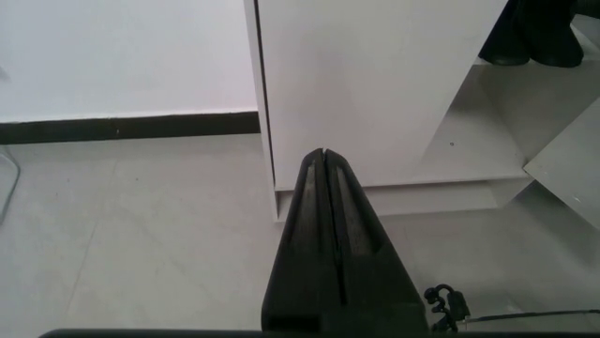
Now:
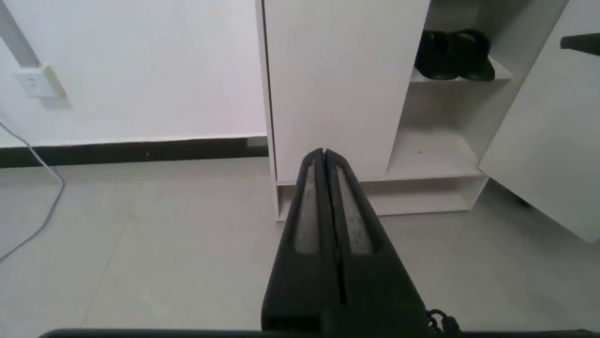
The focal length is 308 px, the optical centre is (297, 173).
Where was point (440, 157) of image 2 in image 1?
[476, 151]
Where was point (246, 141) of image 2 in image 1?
[237, 116]
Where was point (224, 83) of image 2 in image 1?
[206, 47]
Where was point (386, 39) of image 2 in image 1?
[448, 16]
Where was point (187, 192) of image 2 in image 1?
[169, 182]
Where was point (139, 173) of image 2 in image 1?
[110, 155]
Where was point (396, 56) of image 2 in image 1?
[456, 41]
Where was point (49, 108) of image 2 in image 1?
out of view
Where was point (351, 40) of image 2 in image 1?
[393, 17]
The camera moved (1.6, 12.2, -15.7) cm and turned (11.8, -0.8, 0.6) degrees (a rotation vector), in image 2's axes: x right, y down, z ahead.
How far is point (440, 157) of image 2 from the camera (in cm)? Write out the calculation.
Match in image 1: (476, 151)
Lens distortion: small
With the camera's turn undone = (476, 151) rotated by (-11.8, 0.8, -0.6) degrees = (483, 213)
Disparity in y = 213 − 157 = 56 px
Pixels from centre = 213 − 173 = 40 px
Depth = (focal length × move down − pixels from centre × move ahead) ÷ disparity = (308 × 12.2 − 40 × (-15.7)) ÷ 56 = (3757.6 − (-628)) ÷ 56 = 4385.6 ÷ 56 = 78.3 cm
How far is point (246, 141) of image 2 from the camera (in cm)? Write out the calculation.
Match in image 1: (237, 116)
Lens distortion: small
With the camera's turn undone = (237, 116) rotated by (-11.8, 0.8, -0.6) degrees = (242, 181)
Disparity in y = 181 − 141 = 40 px
Pixels from centre = 181 − 173 = 8 px
Depth = (focal length × move down − pixels from centre × move ahead) ÷ disparity = (308 × 12.2 − 8 × (-15.7)) ÷ 40 = (3757.6 − (-125.6)) ÷ 40 = 3883.2 ÷ 40 = 97.1 cm
